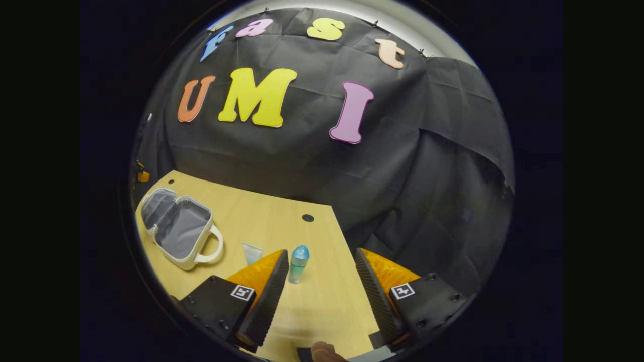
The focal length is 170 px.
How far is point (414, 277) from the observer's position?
0.086 metres

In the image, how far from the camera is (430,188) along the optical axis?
0.738 meters

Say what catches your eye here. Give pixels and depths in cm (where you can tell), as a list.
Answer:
- blue-capped bottle [298, 264]: 32.6 cm
- pale tube [251, 251]
- suitcase [176, 226]

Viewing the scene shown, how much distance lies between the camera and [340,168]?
78.6 cm

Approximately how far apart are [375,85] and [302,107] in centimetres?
37.4

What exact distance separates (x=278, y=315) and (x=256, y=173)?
0.676 m

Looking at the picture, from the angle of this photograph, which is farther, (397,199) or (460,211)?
(397,199)

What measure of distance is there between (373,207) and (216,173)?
890 mm

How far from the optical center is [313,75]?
539mm

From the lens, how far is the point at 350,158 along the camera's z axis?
30.27 inches

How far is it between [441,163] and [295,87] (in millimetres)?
816

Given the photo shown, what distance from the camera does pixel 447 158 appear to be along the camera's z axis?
0.643 metres

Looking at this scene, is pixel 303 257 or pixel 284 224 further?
pixel 284 224

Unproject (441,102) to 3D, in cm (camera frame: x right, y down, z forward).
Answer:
(67.6, -59.1, 58.5)

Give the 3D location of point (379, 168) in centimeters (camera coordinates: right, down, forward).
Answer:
(31.0, -16.2, 82.4)

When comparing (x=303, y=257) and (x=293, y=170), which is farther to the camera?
(x=293, y=170)

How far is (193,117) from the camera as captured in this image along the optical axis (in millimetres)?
544

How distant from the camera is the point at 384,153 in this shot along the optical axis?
78.5 cm
